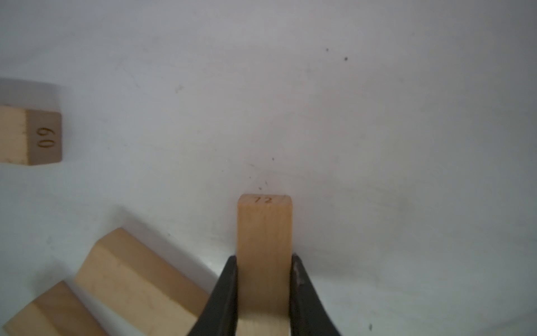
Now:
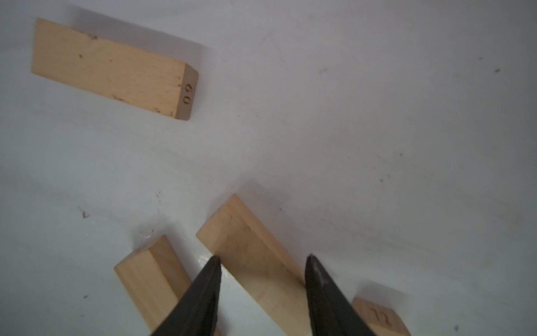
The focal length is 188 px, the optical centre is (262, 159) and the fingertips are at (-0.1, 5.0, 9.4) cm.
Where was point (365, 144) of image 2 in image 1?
[236, 155]
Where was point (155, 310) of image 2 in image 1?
out of view
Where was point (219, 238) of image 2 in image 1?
[96, 279]
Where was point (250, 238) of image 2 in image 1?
[126, 274]
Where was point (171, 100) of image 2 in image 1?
[19, 148]
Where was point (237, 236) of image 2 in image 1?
[113, 274]
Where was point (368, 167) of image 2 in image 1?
[245, 178]
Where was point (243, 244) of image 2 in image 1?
[121, 281]
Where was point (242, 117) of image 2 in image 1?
[112, 149]
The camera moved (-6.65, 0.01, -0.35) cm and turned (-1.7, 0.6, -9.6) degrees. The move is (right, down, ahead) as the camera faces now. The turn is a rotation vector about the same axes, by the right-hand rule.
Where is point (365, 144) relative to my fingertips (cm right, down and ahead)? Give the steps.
Match in image 1: (236, 155)
Lens distortion: small
Corrected for the turn = (236, 155) rotated by (1.7, -0.6, 9.6) degrees = (235, 145)
Parallax in x = 235 − 365 = -130 px
Pixels from centre = 235 − 262 = -27 px
Depth = (focal length × move right − pixels from centre × move ahead) ÷ parallax = (188 × (-6.65) − (-27) × (-0.35)) ÷ (-130) = (-1250.2 − 9.45) ÷ (-130) = -1259.65 ÷ (-130) = 9.7 cm
Right of the camera = (x − centre x) × depth ÷ focal length = (365 − 262) × 9.7 ÷ 188 = 5.3 cm
Down from the camera = (y − centre y) × depth ÷ focal length = (144 − 159) × 9.7 ÷ 188 = -0.8 cm
Offset = (right, down, depth) − fingertips = (5.3, -0.8, 9.7) − (-0.1, 5.0, 9.4) = (5.4, -5.8, 0.3) cm
Is that point where the fingertips would close? no
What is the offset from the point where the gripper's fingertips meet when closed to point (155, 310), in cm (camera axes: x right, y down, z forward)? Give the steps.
Match in image 1: out of view, so can't triangulate
Estimated depth ≈ 10.2 cm
Right of the camera ≈ -5.8 cm
Down from the camera ≈ 7.7 cm
Offset = (right, down, depth) − fingertips = (-5.8, 7.7, 10.2) − (-0.1, 5.0, 9.4) = (-5.7, 2.7, 0.8) cm
Is that point where the fingertips would close? no
